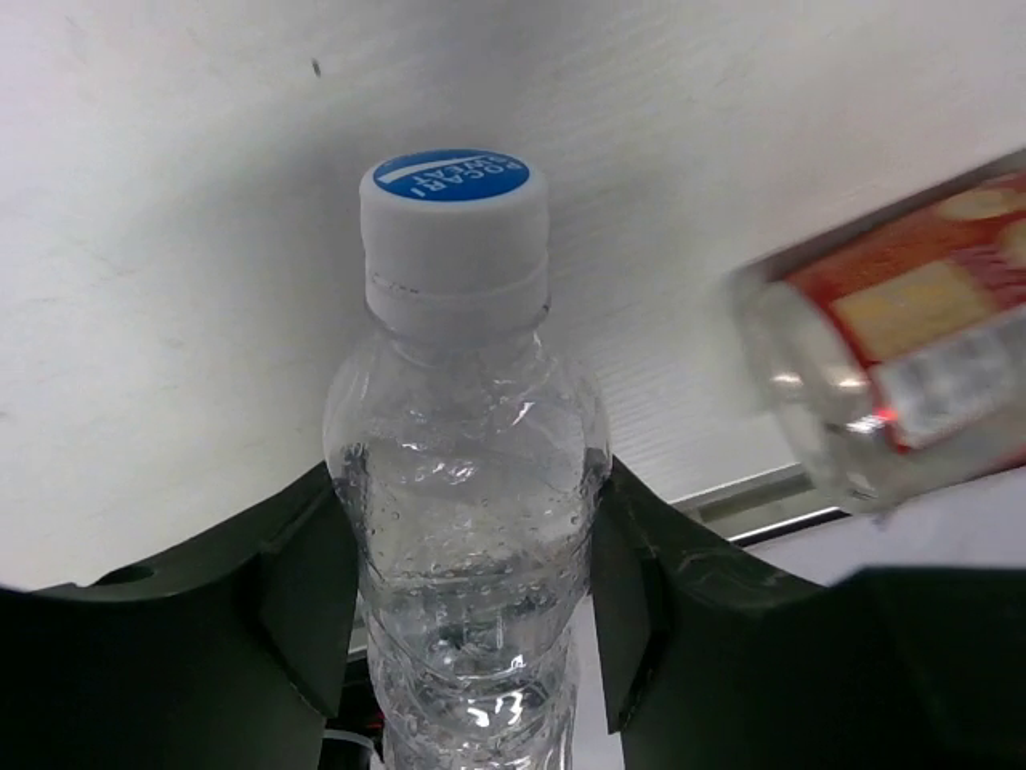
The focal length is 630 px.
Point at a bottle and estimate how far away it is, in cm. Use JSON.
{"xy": [468, 433], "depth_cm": 11.3}
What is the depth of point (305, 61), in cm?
11.1
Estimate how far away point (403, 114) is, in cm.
12.0
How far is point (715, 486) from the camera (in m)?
0.222
